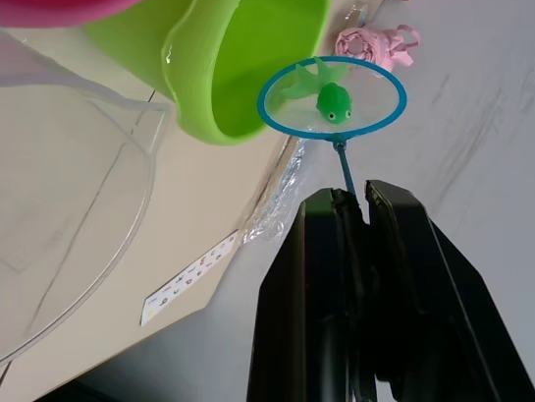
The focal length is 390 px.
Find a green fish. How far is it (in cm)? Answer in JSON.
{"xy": [332, 101], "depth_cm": 20.0}
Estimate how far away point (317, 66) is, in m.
0.204
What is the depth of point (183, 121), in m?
0.197
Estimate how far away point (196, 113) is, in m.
0.190
